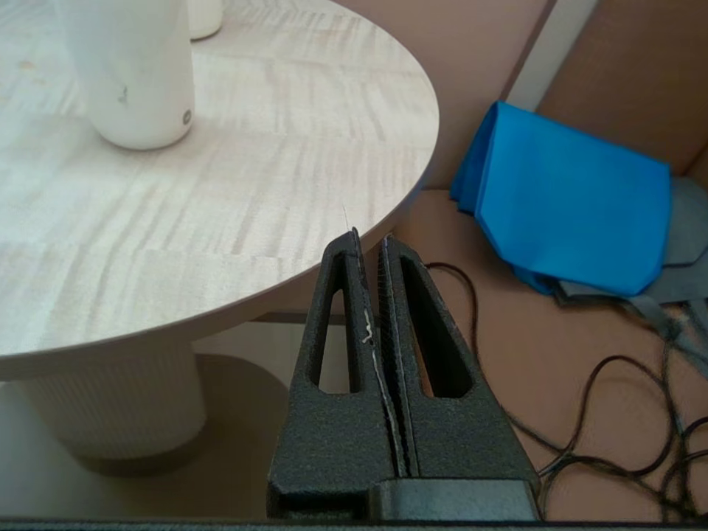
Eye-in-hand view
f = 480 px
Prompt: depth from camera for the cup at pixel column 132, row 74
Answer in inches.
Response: I'd estimate 11 inches.

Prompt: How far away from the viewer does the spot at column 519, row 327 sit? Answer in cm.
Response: 66 centimetres, roughly.

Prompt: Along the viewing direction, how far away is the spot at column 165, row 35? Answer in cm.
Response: It's roughly 27 centimetres from the lens.

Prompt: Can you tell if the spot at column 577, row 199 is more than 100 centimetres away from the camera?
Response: No

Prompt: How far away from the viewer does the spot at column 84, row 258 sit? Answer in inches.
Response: 10 inches from the camera.

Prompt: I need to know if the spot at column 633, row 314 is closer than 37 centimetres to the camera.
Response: No

